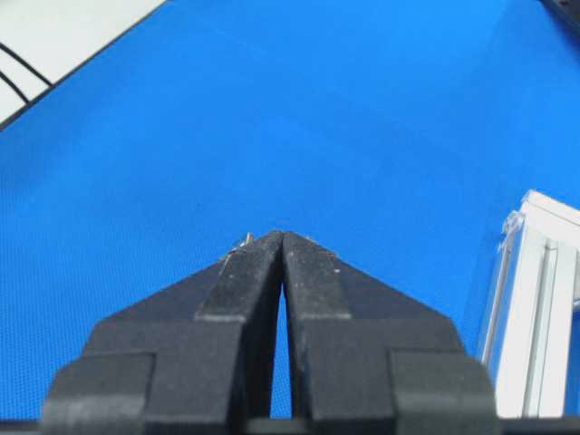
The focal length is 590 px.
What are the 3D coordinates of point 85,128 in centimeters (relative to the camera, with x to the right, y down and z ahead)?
(-10.7, -5.2, 31.4)

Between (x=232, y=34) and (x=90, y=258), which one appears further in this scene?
(x=232, y=34)

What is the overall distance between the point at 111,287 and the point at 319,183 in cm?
12.6

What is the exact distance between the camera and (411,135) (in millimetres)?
369

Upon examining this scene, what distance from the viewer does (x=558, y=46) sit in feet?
1.600

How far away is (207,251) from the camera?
10.94 inches

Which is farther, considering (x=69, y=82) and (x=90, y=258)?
(x=69, y=82)

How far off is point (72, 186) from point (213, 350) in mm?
235

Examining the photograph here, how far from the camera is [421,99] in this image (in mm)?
396

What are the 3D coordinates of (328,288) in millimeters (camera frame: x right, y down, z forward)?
(7, 11, 102)

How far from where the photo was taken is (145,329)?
0.256 feet

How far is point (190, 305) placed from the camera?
91 mm

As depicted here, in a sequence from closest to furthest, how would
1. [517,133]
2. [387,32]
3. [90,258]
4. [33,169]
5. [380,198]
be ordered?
[90,258] → [33,169] → [380,198] → [517,133] → [387,32]

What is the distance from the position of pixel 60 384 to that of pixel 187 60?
1.081 ft

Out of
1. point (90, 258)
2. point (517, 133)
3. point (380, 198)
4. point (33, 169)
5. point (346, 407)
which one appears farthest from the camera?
point (517, 133)

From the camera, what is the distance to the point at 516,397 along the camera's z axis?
9.18 inches

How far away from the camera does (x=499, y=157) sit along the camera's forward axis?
0.373m

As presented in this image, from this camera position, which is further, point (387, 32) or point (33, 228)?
point (387, 32)

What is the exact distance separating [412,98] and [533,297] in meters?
0.176

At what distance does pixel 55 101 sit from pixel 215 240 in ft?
0.411

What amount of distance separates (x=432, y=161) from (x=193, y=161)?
0.474ft

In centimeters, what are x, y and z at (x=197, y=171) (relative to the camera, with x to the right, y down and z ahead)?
(-4.7, -2.8, 31.0)

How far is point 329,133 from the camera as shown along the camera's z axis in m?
0.352
